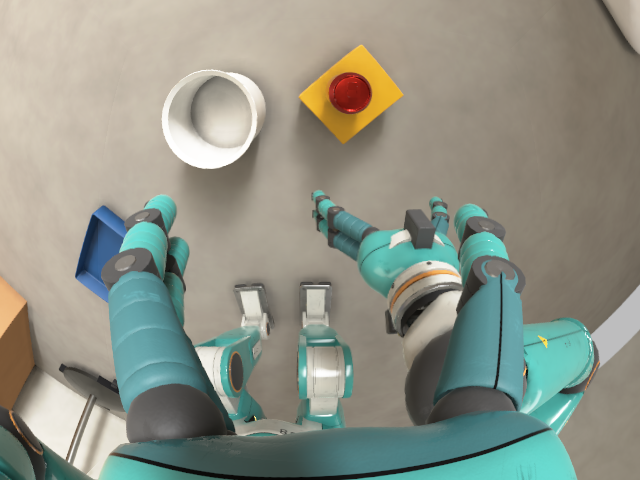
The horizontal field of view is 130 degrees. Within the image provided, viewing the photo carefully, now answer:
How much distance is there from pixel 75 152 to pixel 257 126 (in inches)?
23.11

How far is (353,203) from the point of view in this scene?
0.72 m

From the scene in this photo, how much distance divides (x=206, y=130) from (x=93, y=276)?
72.4 cm

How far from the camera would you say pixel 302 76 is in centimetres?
54.8

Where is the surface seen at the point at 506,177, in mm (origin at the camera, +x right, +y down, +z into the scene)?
(544, -182, 688)

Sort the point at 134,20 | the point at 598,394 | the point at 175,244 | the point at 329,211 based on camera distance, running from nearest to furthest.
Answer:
1. the point at 175,244
2. the point at 329,211
3. the point at 134,20
4. the point at 598,394

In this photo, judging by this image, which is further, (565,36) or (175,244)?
(565,36)

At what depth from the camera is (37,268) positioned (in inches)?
30.88

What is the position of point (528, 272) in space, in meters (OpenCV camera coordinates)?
(0.817, 0.127, 0.896)

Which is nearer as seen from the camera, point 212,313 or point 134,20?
point 134,20

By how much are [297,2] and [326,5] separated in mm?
62

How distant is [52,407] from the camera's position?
1191 millimetres

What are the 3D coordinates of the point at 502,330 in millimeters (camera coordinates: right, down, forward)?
(45, 22, 57)

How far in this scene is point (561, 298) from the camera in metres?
1.02

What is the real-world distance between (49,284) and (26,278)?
0.20 metres

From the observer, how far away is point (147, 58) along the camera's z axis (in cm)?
48.4

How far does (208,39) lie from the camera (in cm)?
48.3

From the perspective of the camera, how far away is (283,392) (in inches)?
48.13

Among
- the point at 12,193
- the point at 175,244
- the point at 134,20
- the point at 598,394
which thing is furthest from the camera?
the point at 598,394

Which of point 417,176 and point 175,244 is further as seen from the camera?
point 417,176

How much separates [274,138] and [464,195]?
531 millimetres

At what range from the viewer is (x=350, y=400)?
4.267ft

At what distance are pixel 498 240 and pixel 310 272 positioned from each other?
0.75 metres
